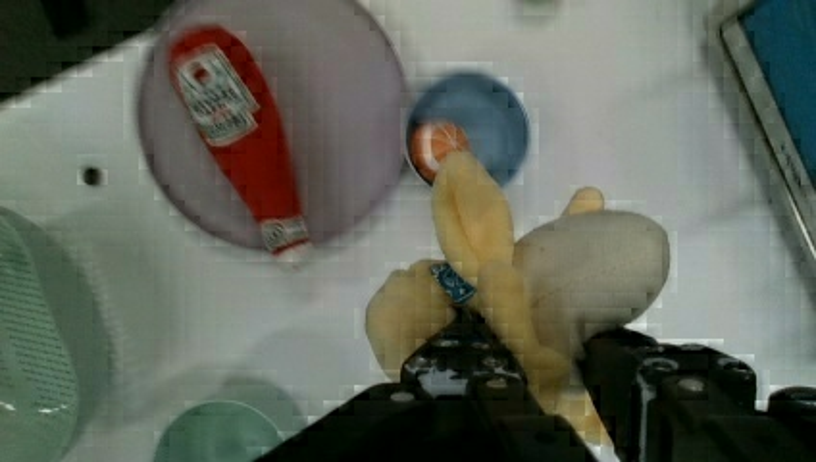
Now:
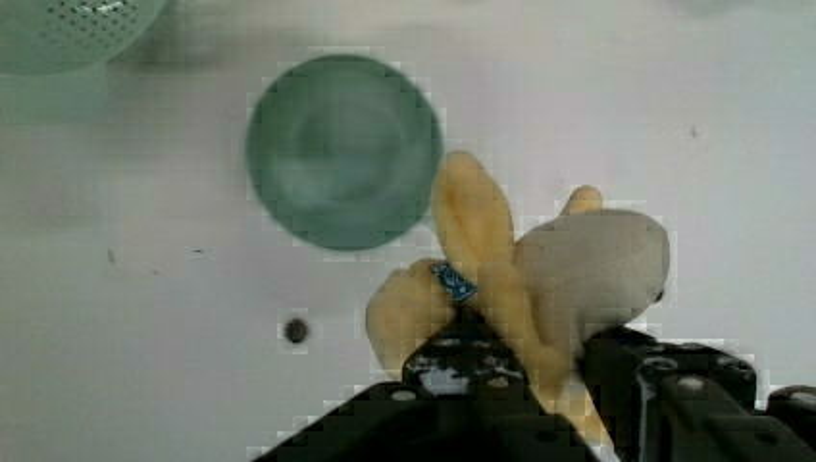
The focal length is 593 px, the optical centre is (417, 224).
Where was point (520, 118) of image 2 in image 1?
out of view
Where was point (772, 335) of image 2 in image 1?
out of view
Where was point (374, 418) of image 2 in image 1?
on the gripper
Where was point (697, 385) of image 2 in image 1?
on the gripper
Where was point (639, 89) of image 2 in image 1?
out of view
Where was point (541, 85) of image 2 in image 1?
out of view
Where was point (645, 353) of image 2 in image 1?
on the gripper
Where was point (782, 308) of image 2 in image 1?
out of view
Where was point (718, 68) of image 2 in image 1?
out of view
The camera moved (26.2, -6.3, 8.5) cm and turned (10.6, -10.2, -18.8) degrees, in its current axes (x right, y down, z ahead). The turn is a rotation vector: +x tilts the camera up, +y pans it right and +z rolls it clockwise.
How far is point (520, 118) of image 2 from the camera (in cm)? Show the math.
Match in image 1: out of view, so can't triangulate
Depth ~ 45.1 cm
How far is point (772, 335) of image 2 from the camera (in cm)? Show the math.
Match in image 1: out of view, so can't triangulate
Depth ~ 41.2 cm
